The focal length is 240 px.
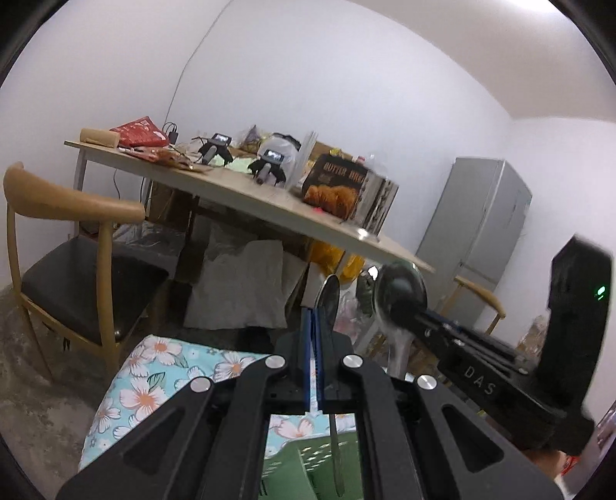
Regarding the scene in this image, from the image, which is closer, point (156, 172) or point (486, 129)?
point (156, 172)

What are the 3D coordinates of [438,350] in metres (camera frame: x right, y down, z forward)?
(0.101, 0.071, 0.154)

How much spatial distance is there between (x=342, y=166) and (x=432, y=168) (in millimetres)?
1495

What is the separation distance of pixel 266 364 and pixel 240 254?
1024mm

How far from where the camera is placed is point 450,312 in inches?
61.37

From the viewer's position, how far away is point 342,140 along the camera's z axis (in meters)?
1.601

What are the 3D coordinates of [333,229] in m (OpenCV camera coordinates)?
(0.058, -0.068, 0.547)

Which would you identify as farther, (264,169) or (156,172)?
(264,169)

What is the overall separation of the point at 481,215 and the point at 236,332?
1.775 metres

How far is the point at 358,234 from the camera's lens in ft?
1.946

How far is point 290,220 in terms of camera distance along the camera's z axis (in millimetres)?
528

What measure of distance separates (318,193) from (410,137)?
143.9 centimetres

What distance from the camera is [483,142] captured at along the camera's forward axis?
1.725 metres

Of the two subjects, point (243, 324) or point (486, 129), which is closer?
point (243, 324)

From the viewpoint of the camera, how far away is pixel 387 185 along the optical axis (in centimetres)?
56.2

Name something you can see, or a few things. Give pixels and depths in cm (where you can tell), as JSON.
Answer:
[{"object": "flowered cloth", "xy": [150, 384], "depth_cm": 22.8}, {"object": "grey fridge", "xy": [477, 227], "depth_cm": 138.7}, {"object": "green basket", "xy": [308, 471]}, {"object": "metal spoon", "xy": [330, 298]}, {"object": "wooden chair", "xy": [69, 246]}]

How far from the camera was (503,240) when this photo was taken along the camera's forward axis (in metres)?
1.421

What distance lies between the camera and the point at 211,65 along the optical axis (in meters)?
1.232
